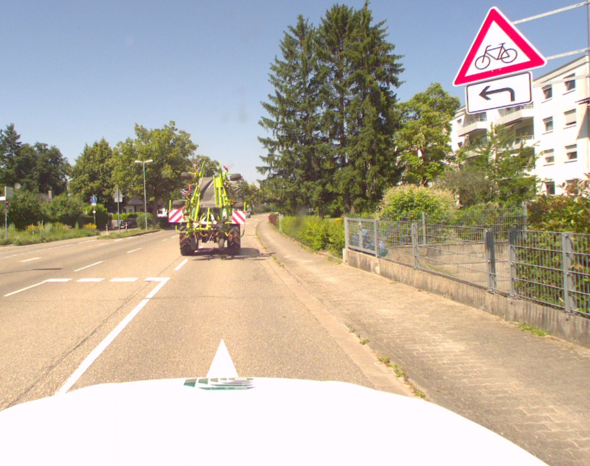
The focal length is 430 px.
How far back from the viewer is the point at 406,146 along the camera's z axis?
4704 cm

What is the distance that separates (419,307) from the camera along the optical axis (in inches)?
279

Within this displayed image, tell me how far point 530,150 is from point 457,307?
3904 cm

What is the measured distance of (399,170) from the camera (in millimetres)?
39306

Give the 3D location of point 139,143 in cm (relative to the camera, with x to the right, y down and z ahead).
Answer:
(-1615, -920, 4179)

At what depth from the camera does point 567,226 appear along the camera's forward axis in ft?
18.6

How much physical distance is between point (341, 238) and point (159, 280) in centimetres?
551

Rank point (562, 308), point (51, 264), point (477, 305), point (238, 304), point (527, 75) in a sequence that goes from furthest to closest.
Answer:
point (51, 264)
point (238, 304)
point (477, 305)
point (562, 308)
point (527, 75)

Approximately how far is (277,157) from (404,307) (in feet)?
103

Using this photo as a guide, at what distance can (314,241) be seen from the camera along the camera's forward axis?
16343 millimetres

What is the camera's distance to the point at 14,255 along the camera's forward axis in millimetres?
16414

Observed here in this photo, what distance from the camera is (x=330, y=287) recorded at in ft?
29.7

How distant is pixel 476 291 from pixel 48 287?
8.26 meters

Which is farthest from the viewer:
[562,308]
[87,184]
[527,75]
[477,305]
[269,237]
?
[87,184]

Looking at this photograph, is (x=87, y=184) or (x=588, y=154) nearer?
(x=588, y=154)

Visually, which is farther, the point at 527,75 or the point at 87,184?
the point at 87,184

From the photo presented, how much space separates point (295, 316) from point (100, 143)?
187ft

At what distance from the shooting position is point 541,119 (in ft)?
141

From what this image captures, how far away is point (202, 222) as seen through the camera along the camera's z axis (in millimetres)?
14071

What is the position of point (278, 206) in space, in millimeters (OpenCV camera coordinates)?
(-1687, -2330, 37581)

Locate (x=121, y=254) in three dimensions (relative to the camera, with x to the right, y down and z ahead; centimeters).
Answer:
(-712, 89, 1648)

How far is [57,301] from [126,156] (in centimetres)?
3407

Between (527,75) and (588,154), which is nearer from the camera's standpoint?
(588,154)
